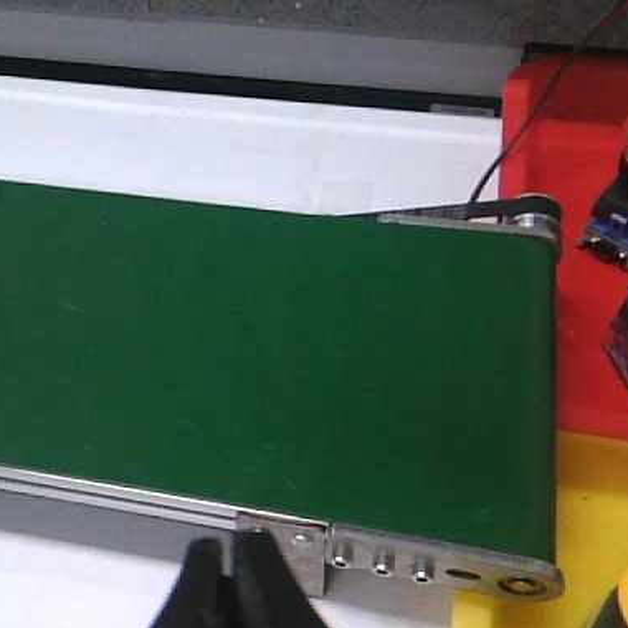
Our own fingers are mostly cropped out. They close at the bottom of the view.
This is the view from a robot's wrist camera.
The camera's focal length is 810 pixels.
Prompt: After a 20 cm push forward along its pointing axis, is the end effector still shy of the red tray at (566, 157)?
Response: yep

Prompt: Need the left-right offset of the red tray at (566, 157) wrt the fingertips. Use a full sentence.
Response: The lateral offset of the red tray at (566, 157) from the gripper fingertips is 19.3 cm right.

